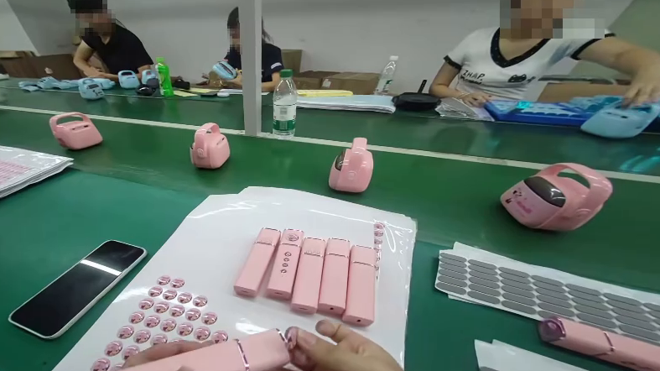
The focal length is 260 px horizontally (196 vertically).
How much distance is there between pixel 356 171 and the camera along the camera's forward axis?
0.51 meters

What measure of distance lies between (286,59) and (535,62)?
2345 millimetres

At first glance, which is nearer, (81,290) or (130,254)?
(81,290)

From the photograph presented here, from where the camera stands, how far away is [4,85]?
4.350ft

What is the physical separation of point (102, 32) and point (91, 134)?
1.31 m

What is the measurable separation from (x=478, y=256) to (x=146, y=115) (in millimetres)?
1808

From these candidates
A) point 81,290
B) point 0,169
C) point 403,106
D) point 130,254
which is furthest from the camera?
point 403,106

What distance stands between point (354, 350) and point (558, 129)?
3.958 ft

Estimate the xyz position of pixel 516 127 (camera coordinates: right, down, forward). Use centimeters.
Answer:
(59.0, -24.7, 112.6)

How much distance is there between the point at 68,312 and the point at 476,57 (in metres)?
1.73

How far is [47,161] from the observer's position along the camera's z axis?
0.47 meters

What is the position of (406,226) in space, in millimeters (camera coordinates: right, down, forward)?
(114, 89, 462)

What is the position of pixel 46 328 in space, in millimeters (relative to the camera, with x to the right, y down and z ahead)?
(-305, 208, 192)

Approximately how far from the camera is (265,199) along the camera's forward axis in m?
0.46

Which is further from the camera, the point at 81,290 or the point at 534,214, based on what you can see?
the point at 534,214

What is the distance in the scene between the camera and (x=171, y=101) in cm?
126.7

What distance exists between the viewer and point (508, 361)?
30.0cm

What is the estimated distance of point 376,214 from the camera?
0.48 m

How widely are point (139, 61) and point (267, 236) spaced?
187.5cm

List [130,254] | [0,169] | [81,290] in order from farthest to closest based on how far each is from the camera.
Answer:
[0,169]
[130,254]
[81,290]

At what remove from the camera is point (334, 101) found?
122.0 centimetres

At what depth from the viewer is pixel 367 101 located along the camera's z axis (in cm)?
122.7

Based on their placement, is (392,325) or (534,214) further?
(534,214)
